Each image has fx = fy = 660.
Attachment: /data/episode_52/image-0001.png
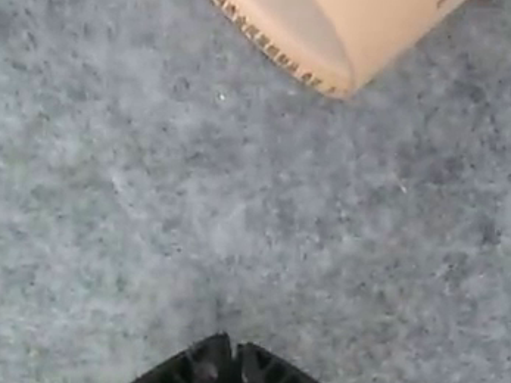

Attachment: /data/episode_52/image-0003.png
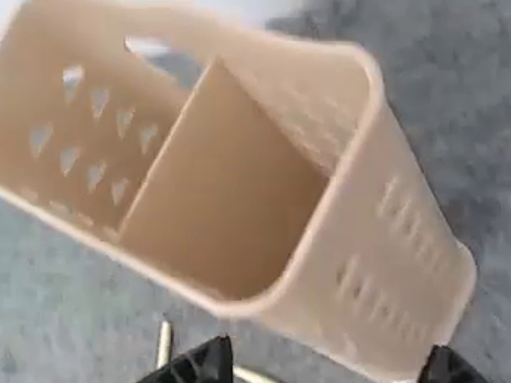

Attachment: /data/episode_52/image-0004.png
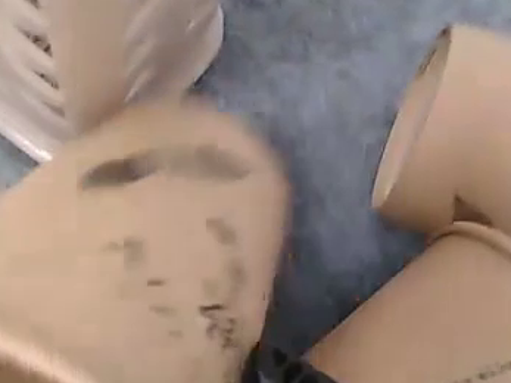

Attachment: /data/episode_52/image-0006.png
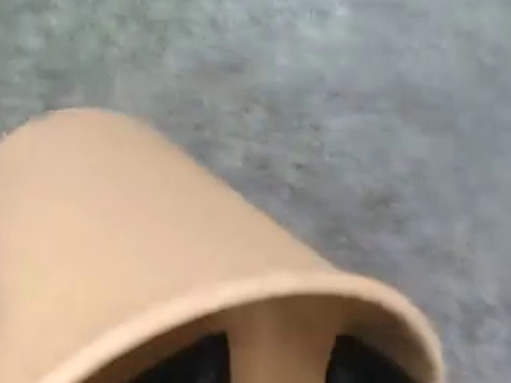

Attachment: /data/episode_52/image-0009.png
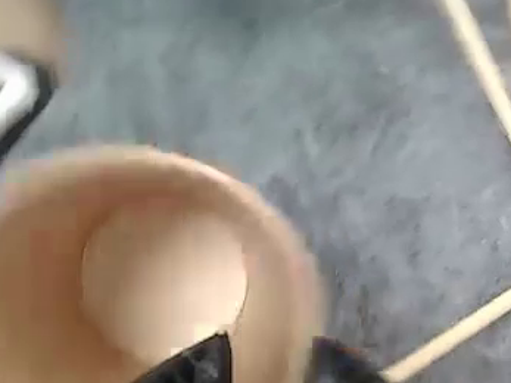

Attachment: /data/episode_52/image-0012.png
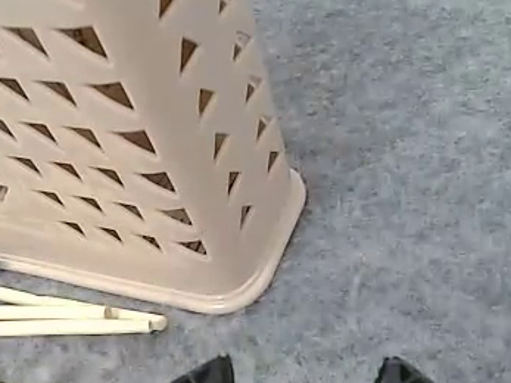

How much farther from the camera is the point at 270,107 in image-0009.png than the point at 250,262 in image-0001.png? 2.8 in
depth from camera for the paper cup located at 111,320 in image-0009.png 8.2 in
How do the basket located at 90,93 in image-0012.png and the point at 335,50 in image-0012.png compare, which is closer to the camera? the basket located at 90,93 in image-0012.png
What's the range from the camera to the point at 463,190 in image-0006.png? 6.8 in
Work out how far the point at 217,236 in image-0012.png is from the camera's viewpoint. 8.1 in
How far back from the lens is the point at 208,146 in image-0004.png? 6.3 in
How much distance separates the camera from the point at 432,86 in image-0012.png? 11.1 in
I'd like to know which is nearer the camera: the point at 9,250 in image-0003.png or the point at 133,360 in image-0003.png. the point at 133,360 in image-0003.png
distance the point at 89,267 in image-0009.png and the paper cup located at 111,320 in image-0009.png 0.7 in
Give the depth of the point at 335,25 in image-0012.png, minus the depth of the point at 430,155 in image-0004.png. 7.0 in
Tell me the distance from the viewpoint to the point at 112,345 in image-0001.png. 5.1 in
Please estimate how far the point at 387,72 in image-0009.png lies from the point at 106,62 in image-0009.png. 3.3 in
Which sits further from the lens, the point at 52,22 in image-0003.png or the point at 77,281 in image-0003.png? the point at 77,281 in image-0003.png
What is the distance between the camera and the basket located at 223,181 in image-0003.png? 11.1 in
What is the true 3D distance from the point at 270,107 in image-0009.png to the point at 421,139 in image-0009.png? 1.9 in
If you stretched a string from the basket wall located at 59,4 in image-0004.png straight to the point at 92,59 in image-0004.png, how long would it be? 0.9 in
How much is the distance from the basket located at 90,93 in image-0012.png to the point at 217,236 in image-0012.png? 2.4 in
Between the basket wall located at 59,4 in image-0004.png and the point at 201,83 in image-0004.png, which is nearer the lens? the basket wall located at 59,4 in image-0004.png
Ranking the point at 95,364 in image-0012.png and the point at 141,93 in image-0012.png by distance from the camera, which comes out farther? the point at 95,364 in image-0012.png
